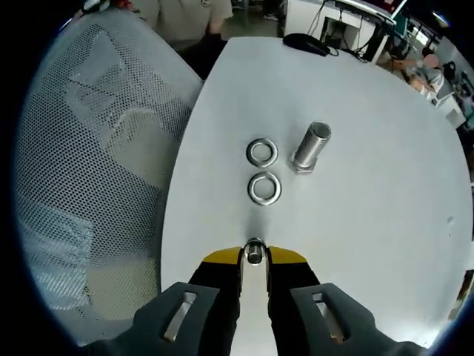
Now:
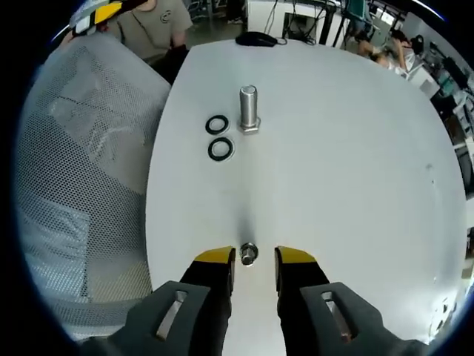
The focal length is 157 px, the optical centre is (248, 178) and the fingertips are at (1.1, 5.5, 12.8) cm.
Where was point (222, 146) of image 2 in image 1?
[267, 185]
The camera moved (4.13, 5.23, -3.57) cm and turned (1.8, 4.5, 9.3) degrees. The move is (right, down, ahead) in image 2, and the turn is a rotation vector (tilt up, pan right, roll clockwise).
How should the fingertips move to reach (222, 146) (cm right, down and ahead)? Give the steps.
In image 1: (267, 185)
Lens distortion: small
Without the rotation = (267, 185) rotated by (-1.8, -4.5, -9.3) degrees = (256, 188)
Disparity in y = 188 - 146 = 42 px
Pixels from centre = 188 - 178 = 10 px
Depth = (focal length × move down - pixels from centre × move ahead) / disparity = (157 × 5.23 - 10 × (-3.57)) / 42 = (821.11 - (-35.7)) / 42 = 856.81 / 42 = 20.4 cm
Right of the camera ≈ -3.5 cm
Down from the camera ≈ -4.3 cm
Offset = (right, down, depth) - fingertips = (-3.5, -4.3, 20.4) - (1.1, 5.5, 12.8) = (-4.6, -9.8, 7.6) cm
If I closed now, would that point be between the fingertips? no
